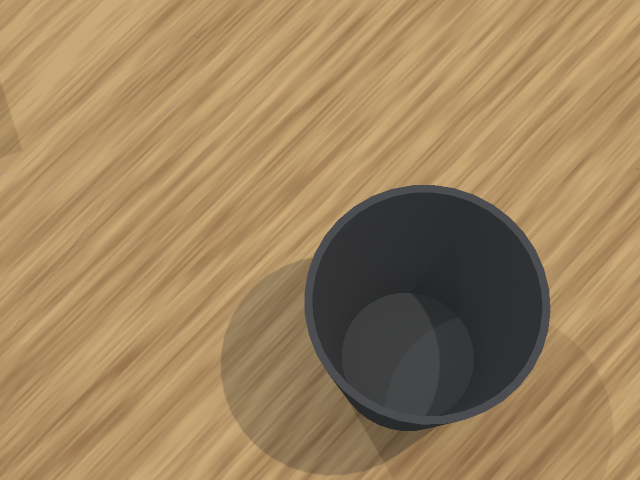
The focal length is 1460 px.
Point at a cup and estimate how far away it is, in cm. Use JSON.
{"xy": [426, 306], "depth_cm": 64.3}
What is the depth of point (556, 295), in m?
0.649
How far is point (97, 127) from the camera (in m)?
0.668
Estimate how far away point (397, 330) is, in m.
0.640
